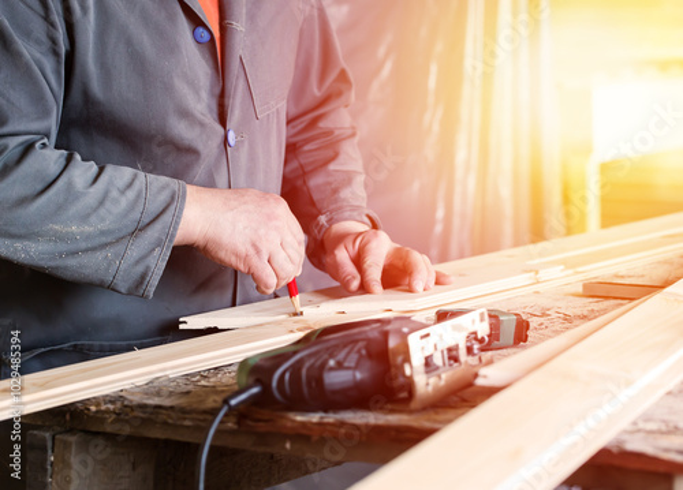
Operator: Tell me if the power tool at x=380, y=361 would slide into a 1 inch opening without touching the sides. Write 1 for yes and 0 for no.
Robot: 0
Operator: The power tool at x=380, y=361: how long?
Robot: Best guess, 9.1 inches.
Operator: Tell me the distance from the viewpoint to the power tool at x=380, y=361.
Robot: It's 33.5 inches away.
